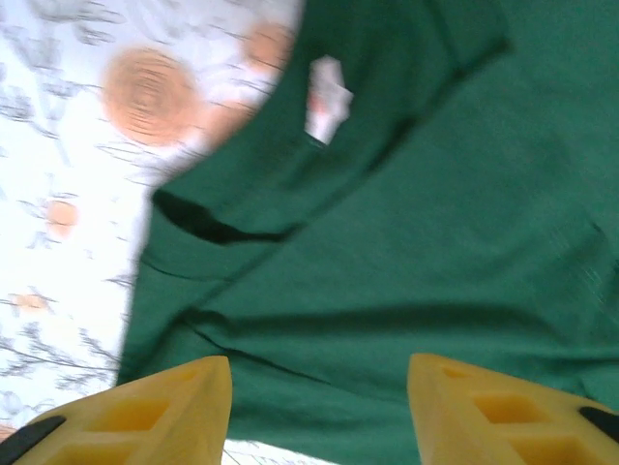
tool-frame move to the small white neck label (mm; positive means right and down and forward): (+4, -53, +108)
